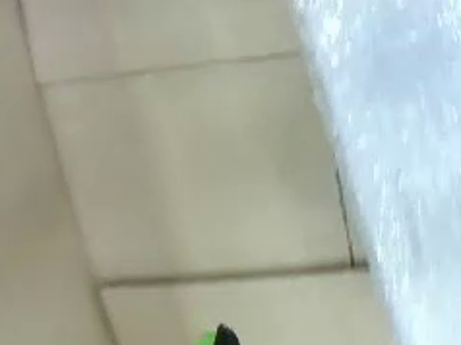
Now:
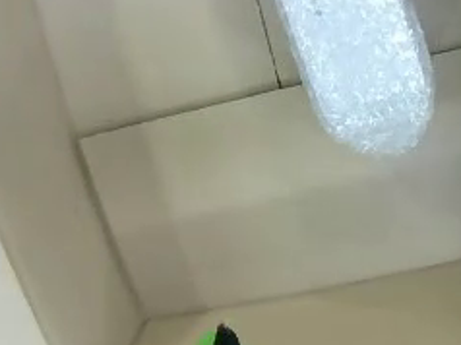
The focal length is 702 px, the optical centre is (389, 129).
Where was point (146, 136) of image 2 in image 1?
[181, 300]
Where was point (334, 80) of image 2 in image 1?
[434, 337]
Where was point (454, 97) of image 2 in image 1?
out of view
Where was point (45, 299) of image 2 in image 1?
out of view
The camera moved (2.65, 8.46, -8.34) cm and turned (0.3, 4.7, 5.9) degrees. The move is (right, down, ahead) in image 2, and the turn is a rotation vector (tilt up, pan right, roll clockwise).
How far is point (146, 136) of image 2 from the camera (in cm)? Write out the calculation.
Match in image 1: (181, 300)
Lens distortion: too large to triangulate
Depth by eye ≈ 37.5 cm
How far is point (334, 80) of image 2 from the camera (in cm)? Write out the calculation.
Match in image 1: (434, 337)
Lens distortion: too large to triangulate
Depth by eye ≈ 29.3 cm
